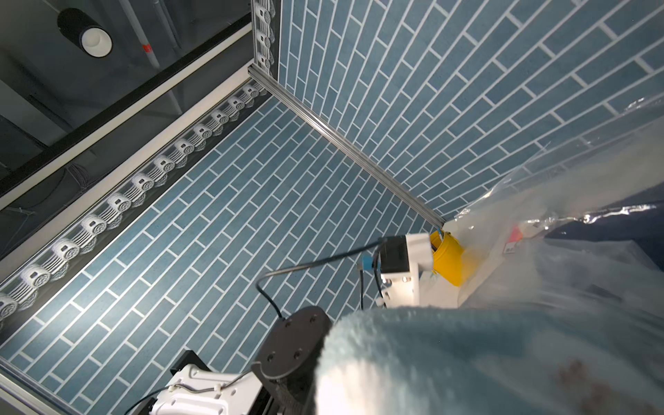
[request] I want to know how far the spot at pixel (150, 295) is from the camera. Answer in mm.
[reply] 624 millimeters.
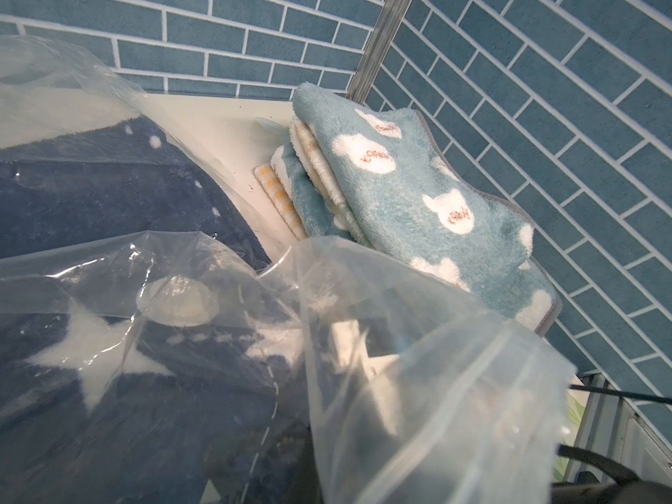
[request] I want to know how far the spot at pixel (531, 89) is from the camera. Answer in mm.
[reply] 472 millimeters.
